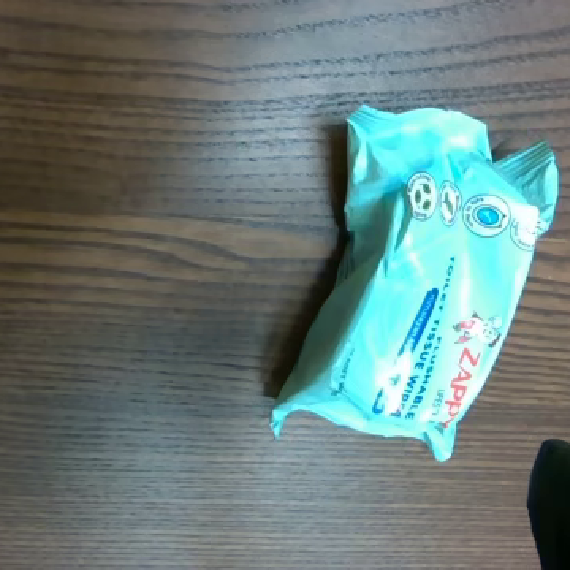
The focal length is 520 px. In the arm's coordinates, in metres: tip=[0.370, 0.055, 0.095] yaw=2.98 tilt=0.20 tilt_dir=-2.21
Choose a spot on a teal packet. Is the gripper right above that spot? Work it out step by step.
Teal packet: pixel (450, 212)
Spot straight below the gripper: (222, 300)
Error right in the picture ≈ 0.069 m
Error up in the picture ≈ 0.038 m
Picture right, in the arm's axes = (cos(yaw), sin(yaw)) = (cos(2.98), sin(2.98)) = (-0.987, 0.161)
Picture up, in the arm's axes = (-sin(yaw), cos(yaw)) = (-0.161, -0.987)
Move = error right × picture right + error up × picture up = 0.069 × (-0.987, 0.161) + 0.038 × (-0.161, -0.987) = (-0.074, -0.026) m
Target = tip + move = (0.370, 0.055) + (-0.074, -0.026) = (0.296, 0.029) m
Length of the move = √((-0.074)² + (-0.026)²) = 0.078 m
Lined up (within 0.02 m)? 0.078 ≥ 0.02, so no
